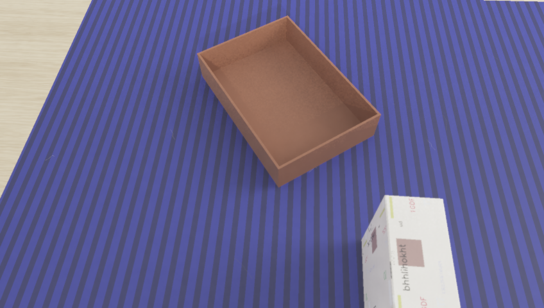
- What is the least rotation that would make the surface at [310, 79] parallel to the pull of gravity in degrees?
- 90°
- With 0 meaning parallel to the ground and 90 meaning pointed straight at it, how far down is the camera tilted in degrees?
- 58°
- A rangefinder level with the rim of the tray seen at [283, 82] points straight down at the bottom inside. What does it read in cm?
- 3.0 centimetres
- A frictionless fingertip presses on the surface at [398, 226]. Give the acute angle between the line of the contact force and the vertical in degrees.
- 0°
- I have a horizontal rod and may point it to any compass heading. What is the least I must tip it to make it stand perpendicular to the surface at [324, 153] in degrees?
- 0°
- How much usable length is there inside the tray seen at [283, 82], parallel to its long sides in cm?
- 14.8 centimetres
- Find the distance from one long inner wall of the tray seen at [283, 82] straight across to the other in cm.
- 10.0 centimetres
